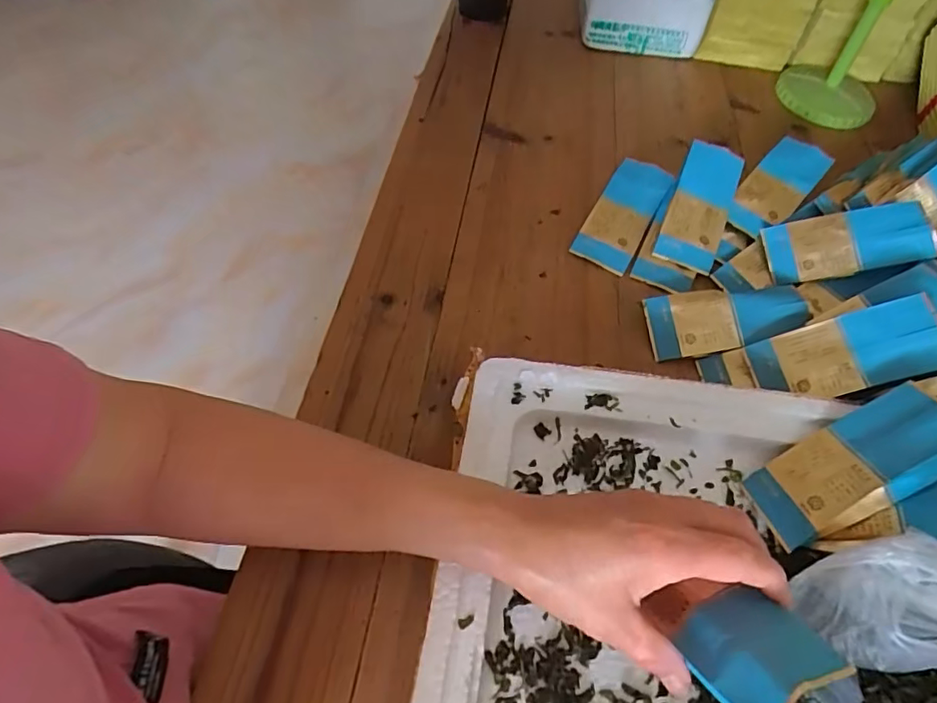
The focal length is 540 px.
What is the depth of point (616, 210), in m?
0.514
